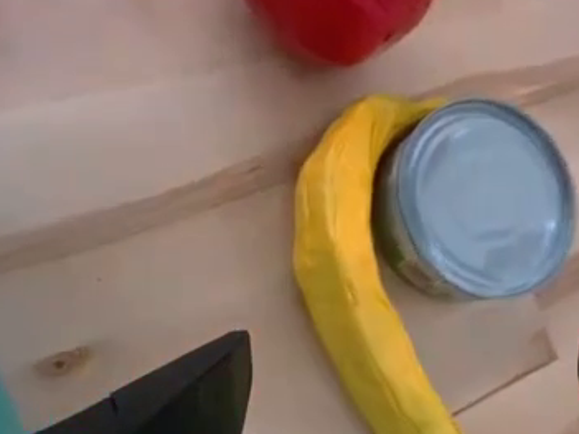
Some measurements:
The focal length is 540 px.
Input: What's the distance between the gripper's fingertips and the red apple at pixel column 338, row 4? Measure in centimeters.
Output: approximately 12.7 cm
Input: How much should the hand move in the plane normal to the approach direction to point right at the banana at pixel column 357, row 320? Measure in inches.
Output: 0.6 in to the left; 1.2 in down
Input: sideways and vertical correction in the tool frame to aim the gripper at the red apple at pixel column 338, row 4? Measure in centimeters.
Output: 2.1 cm to the left; 7.4 cm up
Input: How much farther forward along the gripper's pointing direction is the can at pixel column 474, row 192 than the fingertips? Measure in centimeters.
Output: approximately 12.3 cm
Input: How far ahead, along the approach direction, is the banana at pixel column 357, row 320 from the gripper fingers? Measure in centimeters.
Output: approximately 7.5 cm
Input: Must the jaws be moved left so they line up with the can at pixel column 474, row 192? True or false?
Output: false
